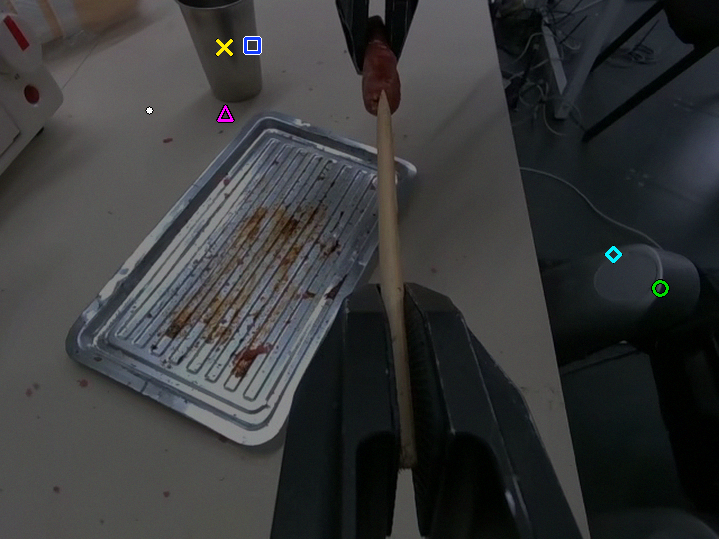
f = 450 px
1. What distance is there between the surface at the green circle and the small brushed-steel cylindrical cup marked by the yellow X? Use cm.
about 41 centimeters
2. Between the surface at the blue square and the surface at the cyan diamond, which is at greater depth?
the surface at the cyan diamond
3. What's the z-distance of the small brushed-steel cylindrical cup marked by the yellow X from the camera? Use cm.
about 34 centimeters
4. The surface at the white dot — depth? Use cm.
about 37 centimeters
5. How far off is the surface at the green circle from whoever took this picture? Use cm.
about 38 centimeters
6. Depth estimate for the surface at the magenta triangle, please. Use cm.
about 37 centimeters
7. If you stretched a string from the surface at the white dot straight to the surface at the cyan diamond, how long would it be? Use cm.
about 43 centimeters
